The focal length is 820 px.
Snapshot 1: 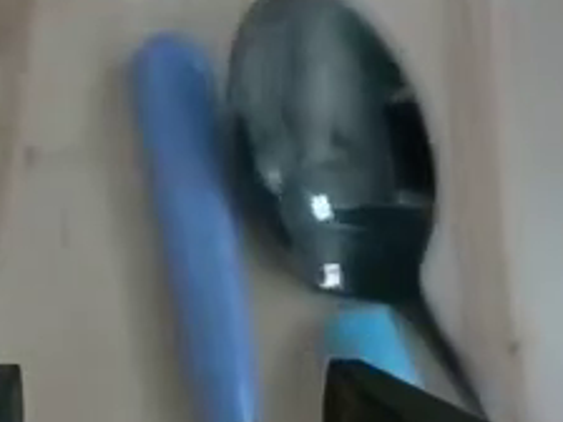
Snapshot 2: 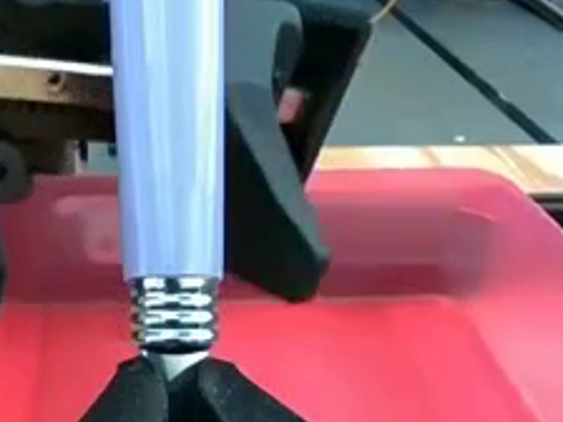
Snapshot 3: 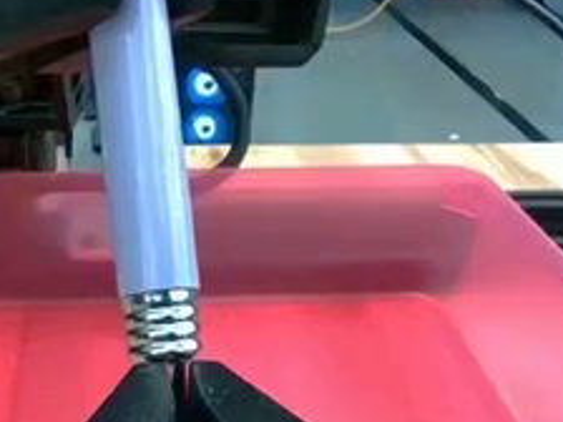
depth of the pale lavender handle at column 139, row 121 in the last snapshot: 10.8 cm.
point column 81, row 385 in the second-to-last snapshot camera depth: 33.3 cm.
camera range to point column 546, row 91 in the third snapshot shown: 343.6 cm.
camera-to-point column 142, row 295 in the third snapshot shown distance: 10.4 cm.
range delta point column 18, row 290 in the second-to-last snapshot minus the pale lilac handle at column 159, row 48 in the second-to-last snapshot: 27.2 cm.
